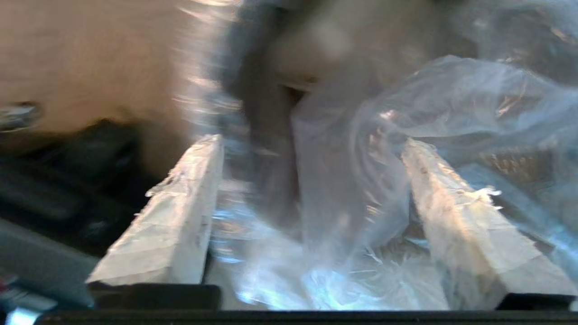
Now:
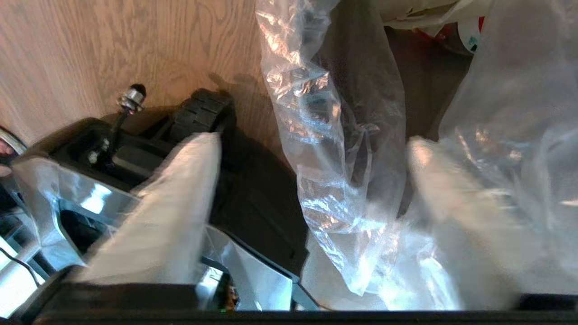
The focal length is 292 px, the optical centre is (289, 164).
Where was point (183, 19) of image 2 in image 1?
[100, 49]
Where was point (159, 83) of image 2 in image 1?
[57, 106]
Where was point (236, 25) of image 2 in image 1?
[156, 65]
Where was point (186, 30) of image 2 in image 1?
[101, 60]
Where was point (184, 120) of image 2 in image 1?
[80, 150]
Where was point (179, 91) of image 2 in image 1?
[79, 117]
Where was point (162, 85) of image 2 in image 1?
[61, 108]
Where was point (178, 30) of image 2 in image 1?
[92, 58]
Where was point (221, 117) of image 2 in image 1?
[123, 152]
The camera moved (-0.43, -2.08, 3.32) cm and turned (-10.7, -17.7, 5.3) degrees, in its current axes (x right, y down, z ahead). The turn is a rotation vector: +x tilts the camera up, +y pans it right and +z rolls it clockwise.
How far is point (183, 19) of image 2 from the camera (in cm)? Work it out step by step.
Same point in image 1: (100, 49)
Lens distortion: small
With the camera's turn undone = (100, 49) rotated by (10.7, 17.7, -5.3) degrees = (189, 16)
Parallax in x = 189 - 183 = 6 px, too small to triangulate
Estimated depth ≈ 41.9 cm
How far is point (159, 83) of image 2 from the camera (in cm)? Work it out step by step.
Same point in image 1: (57, 106)
Lens distortion: small
With the camera's turn undone = (57, 106) rotated by (10.7, 17.7, -5.3) degrees = (166, 77)
Parallax in x = 166 - 159 = 7 px, too small to triangulate
Estimated depth ≈ 53.1 cm
